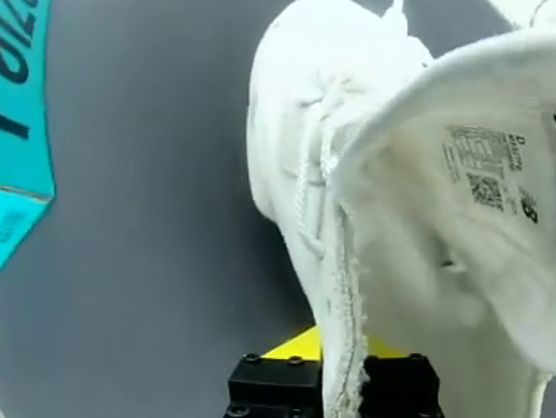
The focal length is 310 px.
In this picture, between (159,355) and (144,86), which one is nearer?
(159,355)

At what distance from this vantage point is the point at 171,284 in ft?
0.610

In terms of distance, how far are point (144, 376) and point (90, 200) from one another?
0.425 ft

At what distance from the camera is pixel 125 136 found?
0.668ft

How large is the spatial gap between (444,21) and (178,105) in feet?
0.671

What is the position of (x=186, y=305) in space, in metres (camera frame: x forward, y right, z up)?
(0.183, -0.059, -0.059)

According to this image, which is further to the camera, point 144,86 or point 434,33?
point 144,86

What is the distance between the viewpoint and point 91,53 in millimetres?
224

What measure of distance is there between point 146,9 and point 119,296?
0.772 feet

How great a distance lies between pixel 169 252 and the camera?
0.617 ft

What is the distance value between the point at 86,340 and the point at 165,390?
76mm

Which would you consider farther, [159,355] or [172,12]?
[172,12]

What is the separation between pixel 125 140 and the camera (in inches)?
7.99

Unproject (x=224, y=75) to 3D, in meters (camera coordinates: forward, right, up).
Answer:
(0.196, -0.039, 0.089)

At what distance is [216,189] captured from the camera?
0.614ft

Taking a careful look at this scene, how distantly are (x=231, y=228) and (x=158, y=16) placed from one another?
19.3 cm

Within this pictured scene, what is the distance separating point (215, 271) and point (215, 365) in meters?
0.061

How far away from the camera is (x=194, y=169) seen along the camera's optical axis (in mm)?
191

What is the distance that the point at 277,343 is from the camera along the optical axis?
171 mm

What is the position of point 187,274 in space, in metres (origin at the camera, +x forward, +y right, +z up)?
(0.185, -0.057, -0.040)

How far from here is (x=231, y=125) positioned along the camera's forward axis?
0.190m
